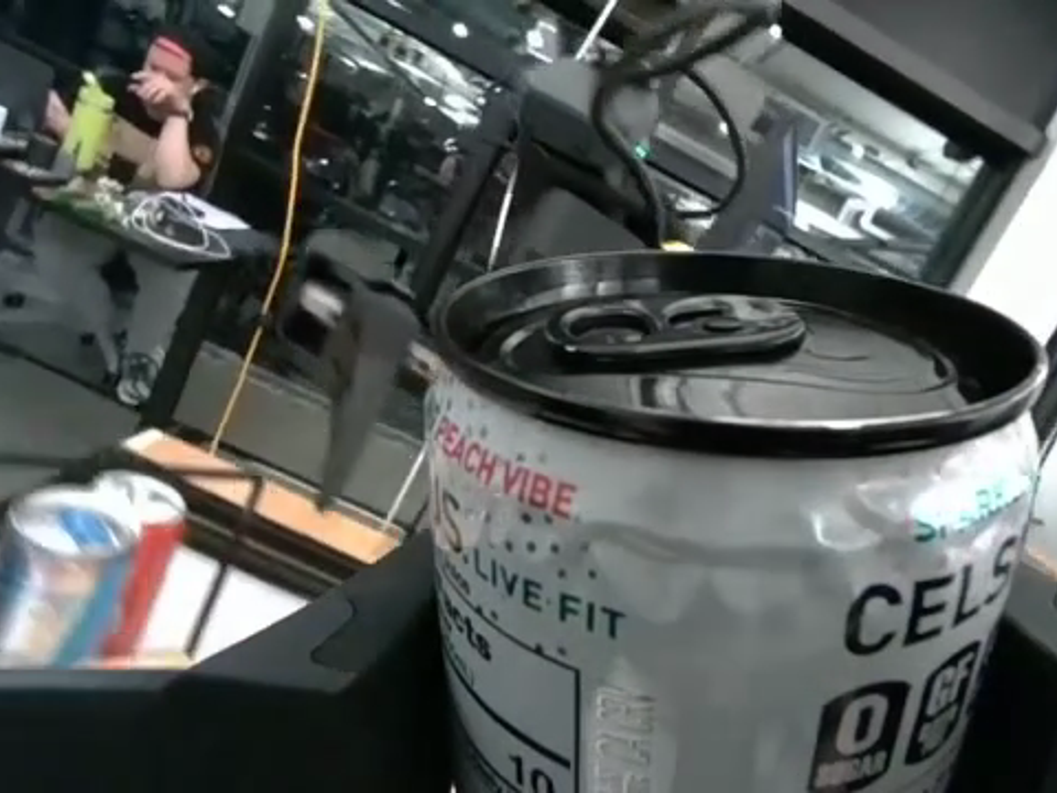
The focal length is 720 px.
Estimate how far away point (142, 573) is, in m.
0.458
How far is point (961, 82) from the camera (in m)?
3.176
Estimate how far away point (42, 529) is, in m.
0.319
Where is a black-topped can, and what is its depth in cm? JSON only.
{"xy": [736, 448], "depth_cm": 5.1}
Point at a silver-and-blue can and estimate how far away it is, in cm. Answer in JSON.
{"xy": [47, 615], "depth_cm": 32.0}
